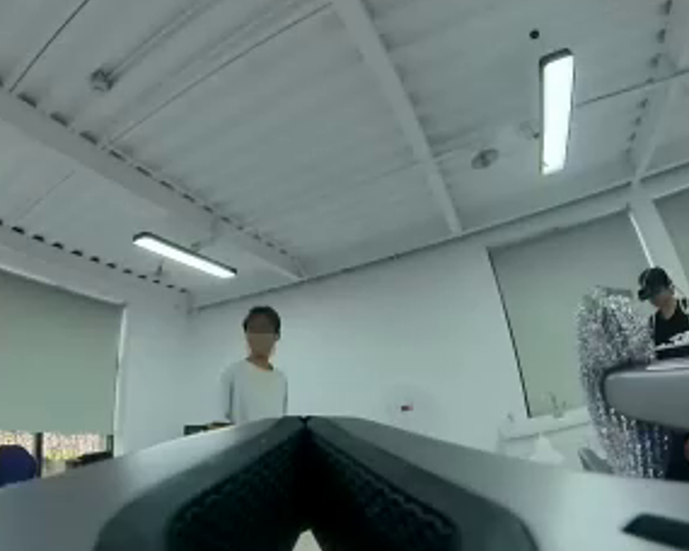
> What depth does the camera see the white shirt at [259, 373] at?
Approximately 1.86 meters.
> Not the pixel distance, the real one: how far is the spot at [346, 383] from the white shirt at [259, 373]?
Approximately 2.09 meters.
> Determine whether the spot at [462, 233] is positioned at a distance of less than 1.6 meters from the camera. Return a boolean.
False
> Can you tell how far the spot at [346, 383] is from the camera?
Approximately 3.80 meters.
> Is the spot at [88, 315] nearer to the camera than the spot at [235, 199], or the other way round?
The spot at [235, 199].
